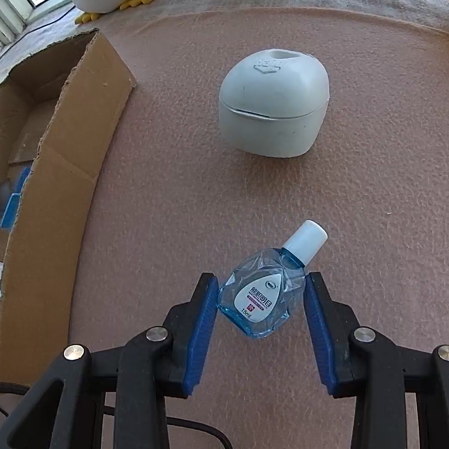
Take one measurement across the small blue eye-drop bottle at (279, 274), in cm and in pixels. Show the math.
Actual size ≈ 5.7 cm
Endpoints: (232, 322), (324, 230)
Apparent size = sqrt((324 - 232)^2 + (322 - 230)^2) = 130 px
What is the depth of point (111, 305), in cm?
15.4
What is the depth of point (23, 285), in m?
0.113
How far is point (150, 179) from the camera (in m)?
0.179
